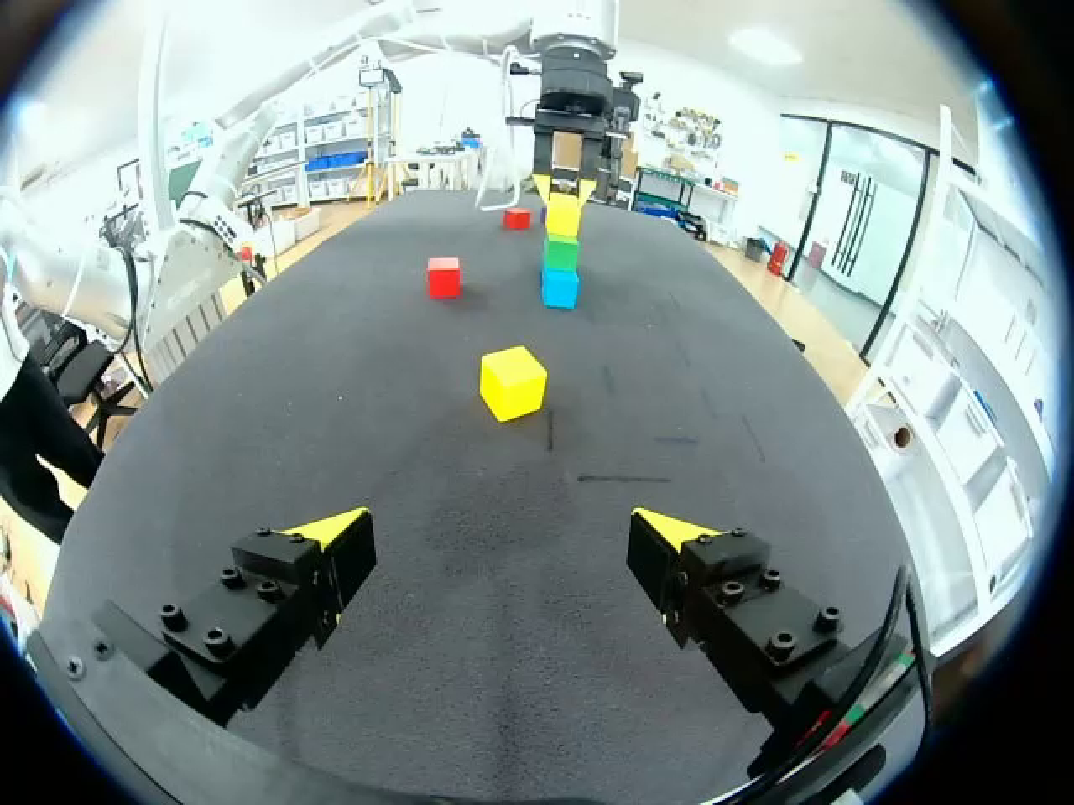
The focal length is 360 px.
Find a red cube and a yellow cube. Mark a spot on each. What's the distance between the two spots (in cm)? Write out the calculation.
Red cube: pixel (445, 269), depth: about 31.7 cm
Yellow cube: pixel (512, 376), depth: about 20.4 cm
Difference in the image plane: about 12.5 cm
Depth difference = 31.7 - 20.4 = 11.3 cm
Distance = sqrt(difference in the image plane^2 + depth difference^2) = sqrt(12.5^2 + 11.3^2) = 16.9 cm
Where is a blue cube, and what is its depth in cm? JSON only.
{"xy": [557, 284], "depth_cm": 32.1}
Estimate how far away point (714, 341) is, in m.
0.32
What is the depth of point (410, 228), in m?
0.50
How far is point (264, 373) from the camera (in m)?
0.23
